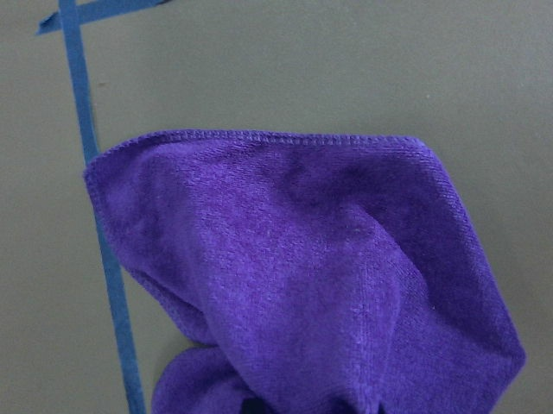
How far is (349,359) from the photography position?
13.5 cm

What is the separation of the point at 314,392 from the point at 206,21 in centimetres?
17.5

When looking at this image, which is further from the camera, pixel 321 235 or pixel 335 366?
pixel 321 235

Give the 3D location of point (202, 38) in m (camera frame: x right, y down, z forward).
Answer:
(-0.038, -0.084, 0.201)

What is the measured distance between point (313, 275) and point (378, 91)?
9.3 centimetres

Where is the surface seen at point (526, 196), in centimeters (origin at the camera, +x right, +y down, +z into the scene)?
(11.6, -0.4, 18.6)

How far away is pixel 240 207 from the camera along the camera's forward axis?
7.39 inches

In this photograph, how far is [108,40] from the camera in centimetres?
20.7

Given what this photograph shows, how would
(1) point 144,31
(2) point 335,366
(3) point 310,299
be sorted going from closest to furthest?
(2) point 335,366 < (3) point 310,299 < (1) point 144,31

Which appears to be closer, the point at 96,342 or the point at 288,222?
the point at 288,222

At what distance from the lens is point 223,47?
0.656 feet

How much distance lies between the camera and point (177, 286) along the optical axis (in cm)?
19.5

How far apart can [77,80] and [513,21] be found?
0.217 metres

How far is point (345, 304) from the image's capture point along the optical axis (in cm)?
15.1

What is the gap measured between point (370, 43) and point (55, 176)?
0.581 ft

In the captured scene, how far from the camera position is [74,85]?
21.1 cm

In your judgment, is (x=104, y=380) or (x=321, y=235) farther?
(x=104, y=380)

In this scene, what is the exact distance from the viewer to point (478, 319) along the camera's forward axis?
176mm

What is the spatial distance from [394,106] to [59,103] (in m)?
0.174

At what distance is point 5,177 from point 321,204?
17.4 cm

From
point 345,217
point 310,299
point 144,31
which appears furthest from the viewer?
point 144,31

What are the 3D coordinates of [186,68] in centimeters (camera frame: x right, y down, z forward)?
(-4.6, -7.0, 20.3)

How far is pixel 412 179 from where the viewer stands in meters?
0.179
